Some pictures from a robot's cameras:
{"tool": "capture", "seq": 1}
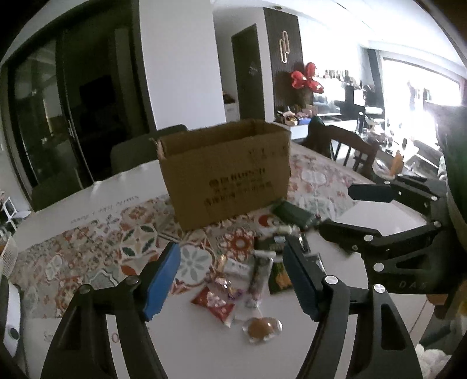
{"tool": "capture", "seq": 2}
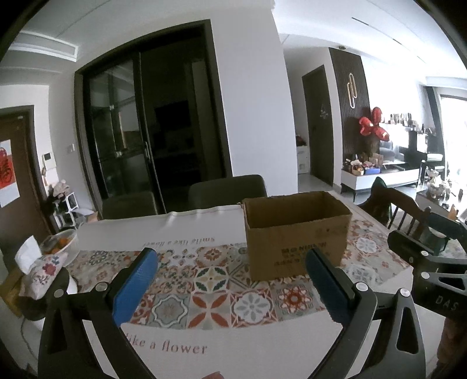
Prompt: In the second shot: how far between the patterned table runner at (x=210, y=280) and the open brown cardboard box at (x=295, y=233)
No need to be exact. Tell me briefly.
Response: approx 0.23m

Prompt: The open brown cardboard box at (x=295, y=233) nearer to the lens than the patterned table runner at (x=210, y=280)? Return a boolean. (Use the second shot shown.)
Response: True

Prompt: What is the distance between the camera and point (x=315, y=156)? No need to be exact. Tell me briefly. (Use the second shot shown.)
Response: Roughly 3.22m.

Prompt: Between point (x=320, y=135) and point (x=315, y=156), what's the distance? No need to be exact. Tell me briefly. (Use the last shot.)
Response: Roughly 0.48m in a straight line.

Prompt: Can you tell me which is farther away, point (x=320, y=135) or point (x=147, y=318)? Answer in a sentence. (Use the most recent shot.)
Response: Point (x=320, y=135) is farther.

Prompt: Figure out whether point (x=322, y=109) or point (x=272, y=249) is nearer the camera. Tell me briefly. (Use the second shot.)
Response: Should be point (x=272, y=249).

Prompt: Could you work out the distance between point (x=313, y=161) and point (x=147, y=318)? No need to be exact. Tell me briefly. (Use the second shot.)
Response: About 3.68m apart.

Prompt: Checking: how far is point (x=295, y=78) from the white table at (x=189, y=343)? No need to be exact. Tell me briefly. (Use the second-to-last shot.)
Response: Around 2.97m.

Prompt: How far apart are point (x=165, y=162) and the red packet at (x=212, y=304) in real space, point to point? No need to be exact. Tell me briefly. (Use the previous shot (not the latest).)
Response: Best guess: 0.20m.

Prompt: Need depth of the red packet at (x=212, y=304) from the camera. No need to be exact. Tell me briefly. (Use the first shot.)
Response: About 0.19m.

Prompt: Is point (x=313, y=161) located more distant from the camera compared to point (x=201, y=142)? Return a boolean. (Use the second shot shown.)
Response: True

